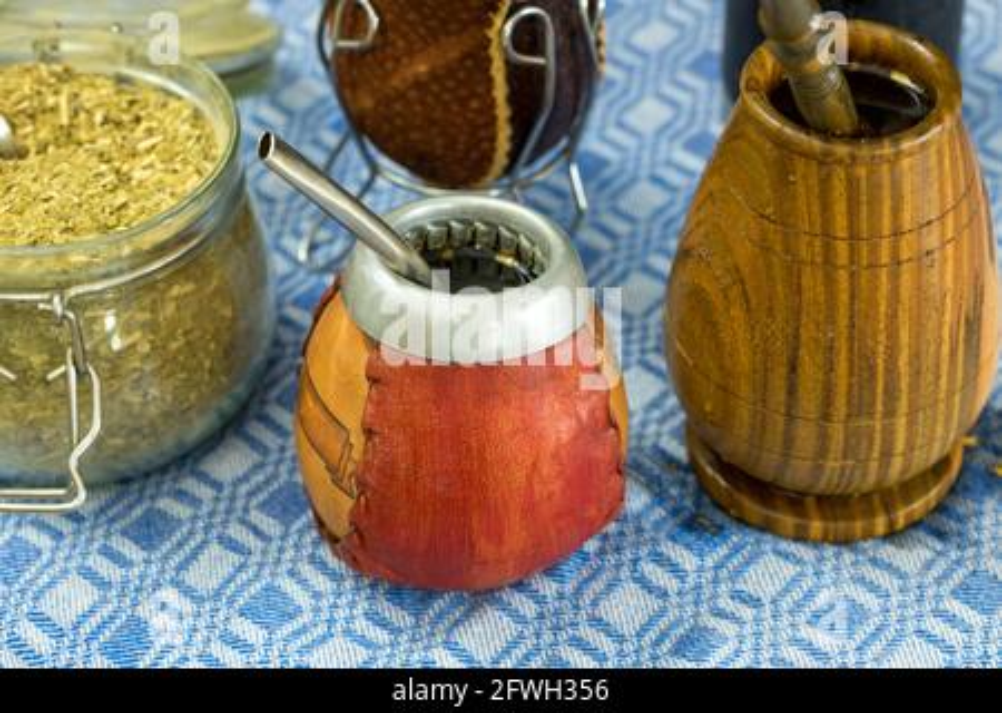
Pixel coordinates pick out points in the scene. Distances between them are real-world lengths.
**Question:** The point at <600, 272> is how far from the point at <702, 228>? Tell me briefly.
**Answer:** Looks like 117 mm.

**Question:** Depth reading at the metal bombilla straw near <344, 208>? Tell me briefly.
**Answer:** Approximately 609 mm.

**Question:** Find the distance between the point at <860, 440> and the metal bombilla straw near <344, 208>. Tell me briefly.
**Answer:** Straight line: 143 mm.

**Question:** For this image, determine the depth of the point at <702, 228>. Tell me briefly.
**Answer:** 643 mm or so.

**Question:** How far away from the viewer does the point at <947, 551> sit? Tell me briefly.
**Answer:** That's 676 mm.

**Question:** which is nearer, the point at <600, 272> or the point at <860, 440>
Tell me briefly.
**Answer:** That would be the point at <860, 440>.

